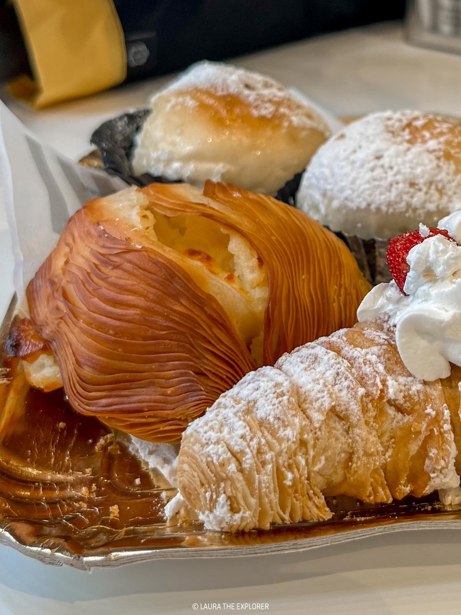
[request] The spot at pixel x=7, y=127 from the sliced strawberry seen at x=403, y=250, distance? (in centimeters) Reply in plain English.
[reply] The distance of the spot at pixel x=7, y=127 from the sliced strawberry seen at x=403, y=250 is about 13.7 cm.
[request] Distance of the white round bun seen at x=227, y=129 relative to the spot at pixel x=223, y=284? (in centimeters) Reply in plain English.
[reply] In the real scene, the spot at pixel x=223, y=284 and the white round bun seen at x=227, y=129 are separated by 9.2 cm, point to point.
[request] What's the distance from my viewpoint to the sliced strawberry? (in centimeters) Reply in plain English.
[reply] The sliced strawberry lies at roughly 25.3 cm from the camera.
